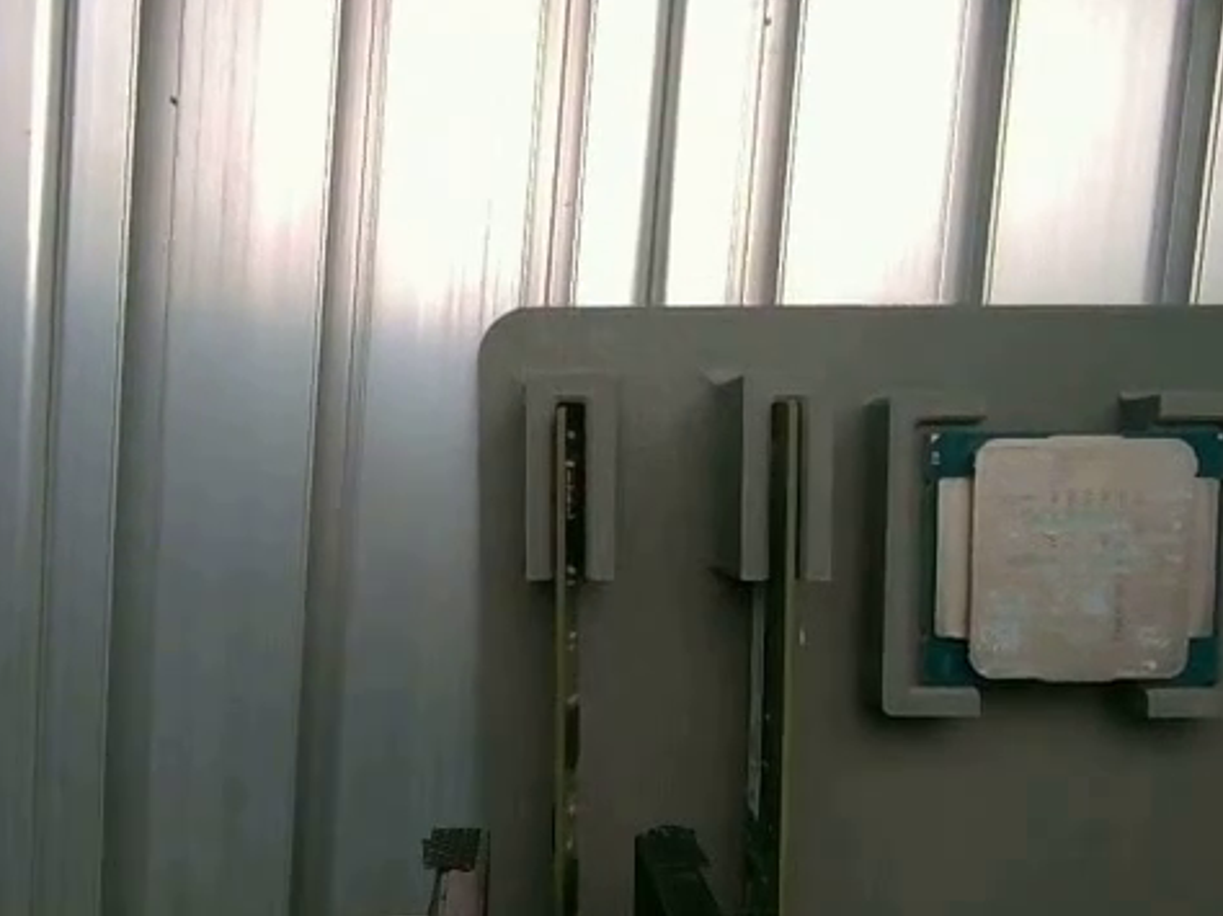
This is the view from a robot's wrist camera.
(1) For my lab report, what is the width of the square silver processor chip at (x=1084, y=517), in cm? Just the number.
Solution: 3.9
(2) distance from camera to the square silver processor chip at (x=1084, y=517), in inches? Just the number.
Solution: 7.0
